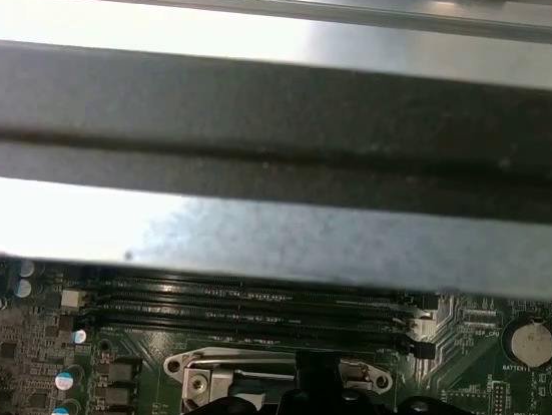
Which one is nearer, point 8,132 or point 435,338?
point 8,132

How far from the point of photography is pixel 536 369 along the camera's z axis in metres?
0.176

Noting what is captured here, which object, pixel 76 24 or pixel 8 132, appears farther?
pixel 76 24

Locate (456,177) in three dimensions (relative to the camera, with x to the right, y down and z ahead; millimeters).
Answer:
(16, -3, 34)

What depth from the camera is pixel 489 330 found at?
7.00 inches

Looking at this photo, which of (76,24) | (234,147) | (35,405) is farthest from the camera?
(76,24)

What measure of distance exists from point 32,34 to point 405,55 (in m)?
0.202

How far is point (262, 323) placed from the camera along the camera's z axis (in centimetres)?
17.8

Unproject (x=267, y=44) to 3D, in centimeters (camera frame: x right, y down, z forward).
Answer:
(-0.4, -8.9, 21.9)

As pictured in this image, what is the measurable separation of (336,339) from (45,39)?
21.7 cm

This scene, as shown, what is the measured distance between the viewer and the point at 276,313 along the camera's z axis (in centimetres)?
17.8

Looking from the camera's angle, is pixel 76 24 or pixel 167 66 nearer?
pixel 167 66

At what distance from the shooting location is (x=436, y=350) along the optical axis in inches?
6.98

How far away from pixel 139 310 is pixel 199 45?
14.1cm

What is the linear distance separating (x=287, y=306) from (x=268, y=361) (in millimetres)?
25

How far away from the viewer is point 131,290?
17.9 centimetres

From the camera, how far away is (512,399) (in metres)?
0.175

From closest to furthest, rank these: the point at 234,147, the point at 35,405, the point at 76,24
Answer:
the point at 234,147, the point at 35,405, the point at 76,24

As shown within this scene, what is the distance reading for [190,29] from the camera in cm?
22.0

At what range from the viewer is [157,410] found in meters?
0.176

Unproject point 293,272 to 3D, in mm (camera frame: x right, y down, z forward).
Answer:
(1, 6, 34)

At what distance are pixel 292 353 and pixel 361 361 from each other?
3.1 centimetres
